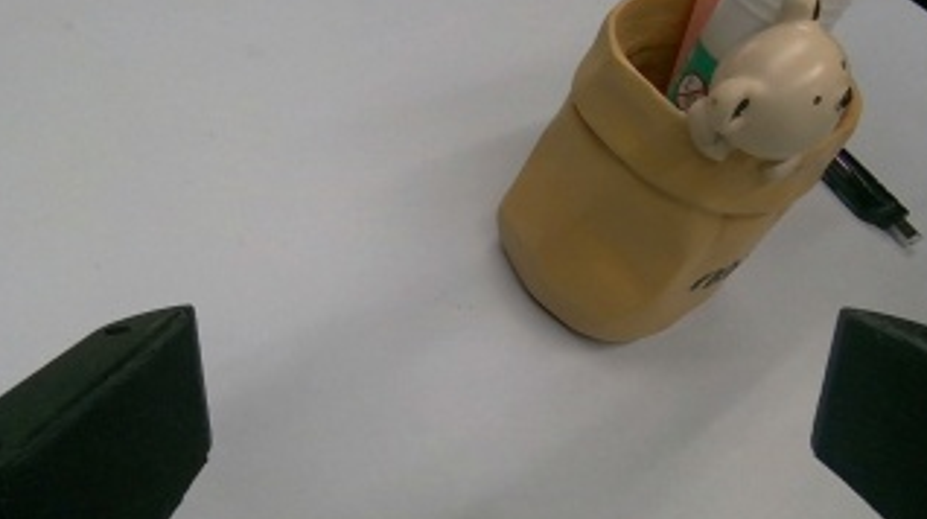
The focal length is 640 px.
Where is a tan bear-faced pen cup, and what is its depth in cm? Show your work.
Pixel: (634, 217)
Opposite edges: (560, 111), (759, 238)
Size in pixels = √((759 - 560)² + (238 - 111)²) = 236 px
Physical size ≈ 6.3 cm
Depth = focal length · physical size / size in pixels = 640 · 6.3 / 236 = 17.1 cm
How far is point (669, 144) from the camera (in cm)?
14.5
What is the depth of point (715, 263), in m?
0.172
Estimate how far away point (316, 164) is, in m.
0.216
